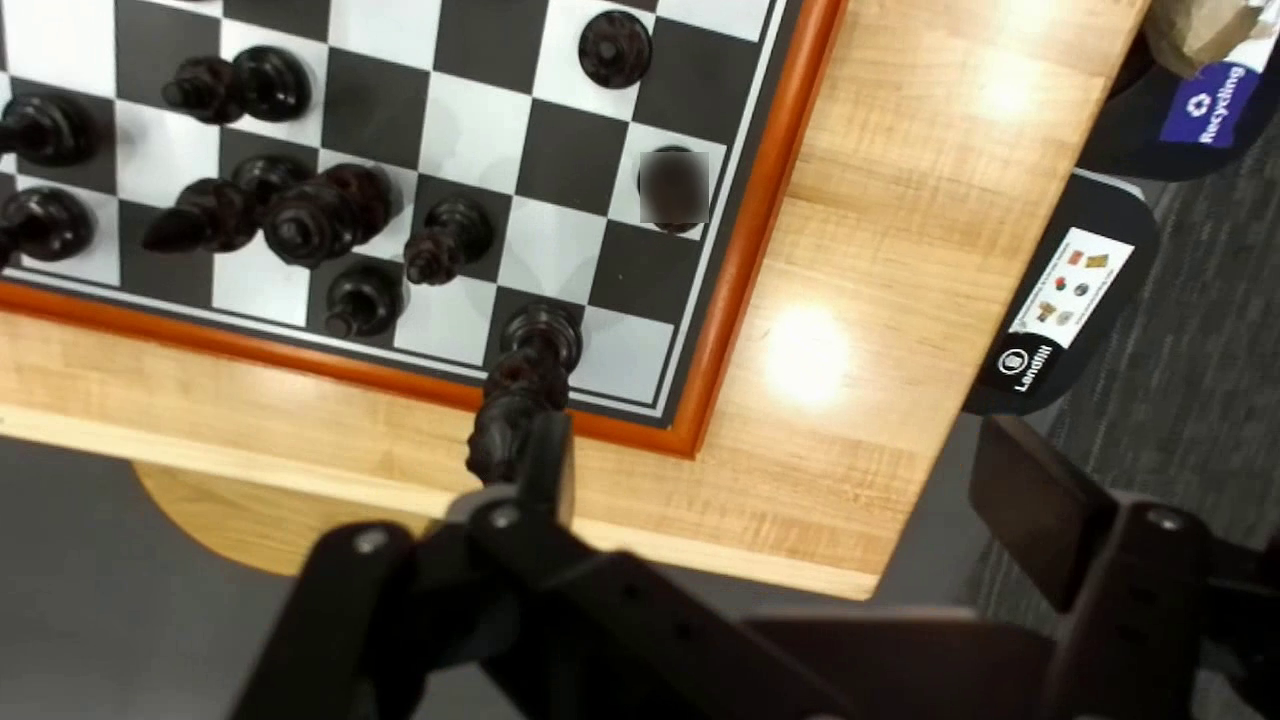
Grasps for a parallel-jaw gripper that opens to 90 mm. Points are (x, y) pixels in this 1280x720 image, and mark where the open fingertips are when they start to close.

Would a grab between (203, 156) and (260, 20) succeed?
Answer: Yes

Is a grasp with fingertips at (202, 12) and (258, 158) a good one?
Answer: Yes

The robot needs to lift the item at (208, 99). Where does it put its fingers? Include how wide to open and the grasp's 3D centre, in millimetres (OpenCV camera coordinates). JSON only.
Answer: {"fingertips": [[173, 31], [277, 140]], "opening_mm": 44, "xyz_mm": [-141, -93, 250]}

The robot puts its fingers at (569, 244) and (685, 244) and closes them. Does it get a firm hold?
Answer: No

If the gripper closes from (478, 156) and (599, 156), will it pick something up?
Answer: No

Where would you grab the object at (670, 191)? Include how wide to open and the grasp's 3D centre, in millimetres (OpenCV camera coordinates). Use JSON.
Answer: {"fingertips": [[612, 178], [732, 182]], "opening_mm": 46, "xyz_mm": [12, -69, 282]}

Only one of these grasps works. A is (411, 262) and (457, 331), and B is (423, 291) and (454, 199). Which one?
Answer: B

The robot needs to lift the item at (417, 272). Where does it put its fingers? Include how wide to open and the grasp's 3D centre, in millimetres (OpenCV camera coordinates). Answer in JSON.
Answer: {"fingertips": [[414, 181], [468, 311]], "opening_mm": 51, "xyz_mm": [-74, -42, 274]}

